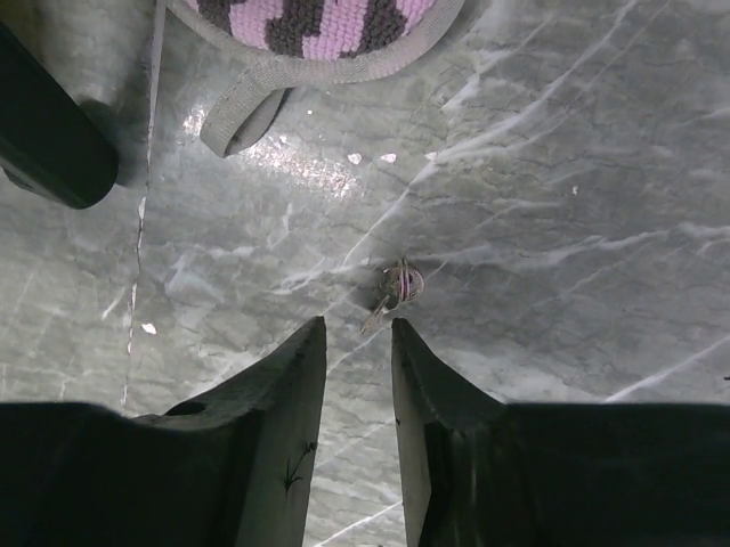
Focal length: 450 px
Depth order question: does point column 334, row 230 come after point column 346, row 522 going away from the camera? (Y/N)
N
Which is the closer of the two, point column 152, row 407 or point column 266, row 225? Reply in plain English.
In the depth comparison of point column 152, row 407 and point column 266, row 225, the closer one is point column 266, row 225.
Order point column 659, row 460 and point column 284, row 268 by distance to the camera: which is closest? Reply in plain English.
For point column 659, row 460 versus point column 284, row 268, closer to the camera is point column 659, row 460.
Checking: how far is point column 581, row 100 from my camera right now? Reply in plain English.
Looking through the camera, point column 581, row 100 is about 4.7 inches away.
How far from point column 266, row 225 is point column 334, row 230? Reply in plain English.
A straight line from point column 334, row 230 to point column 266, row 225 would be 1.0 inches long.
